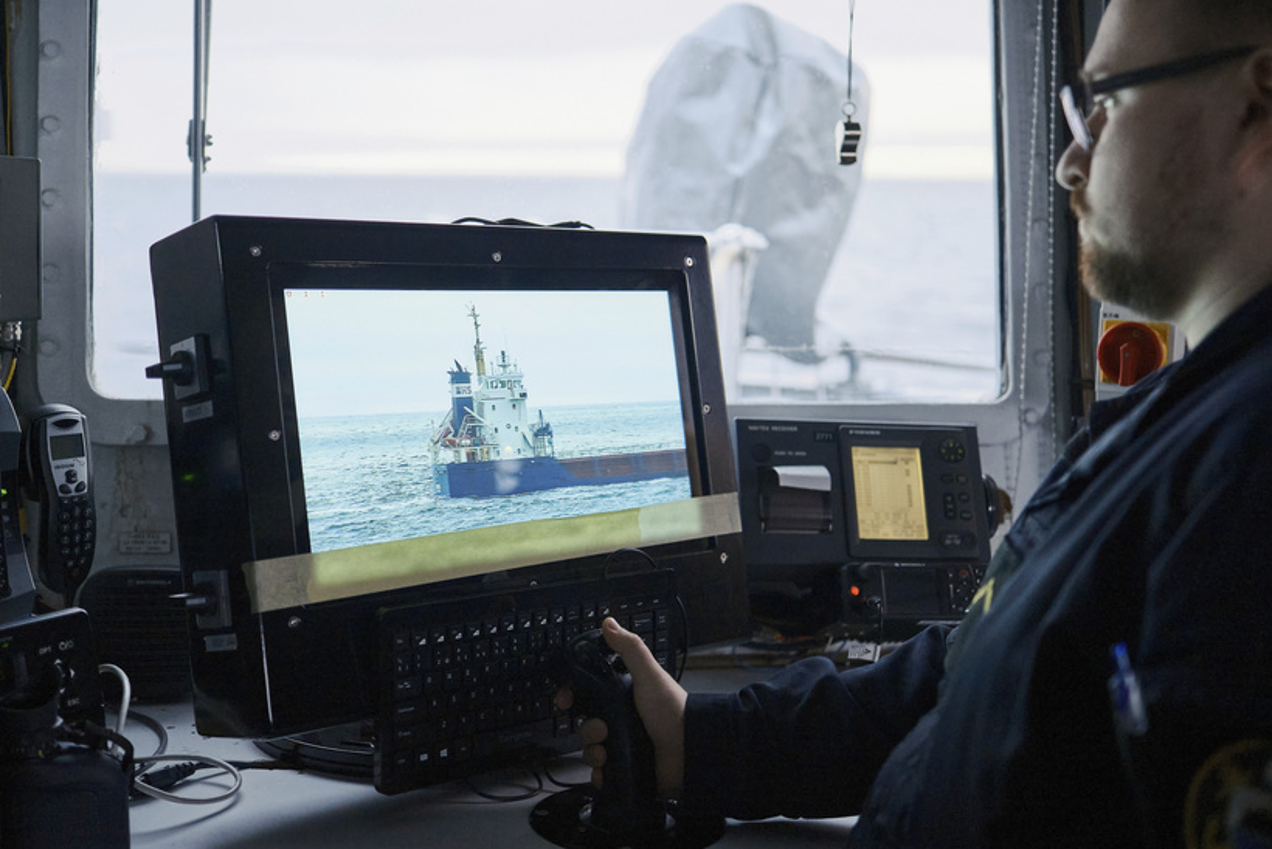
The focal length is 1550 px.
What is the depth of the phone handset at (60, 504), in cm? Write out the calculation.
Endpoints: (54, 404), (70, 604)
Physical span ≈ 19.1 cm
Span in pixels = sqrt((70 - 54)^2 + (604 - 404)^2) = 201 px
Distance = focal length * physical span / span in pixels = 1550 * 19.1 / 201 = 147.3 cm
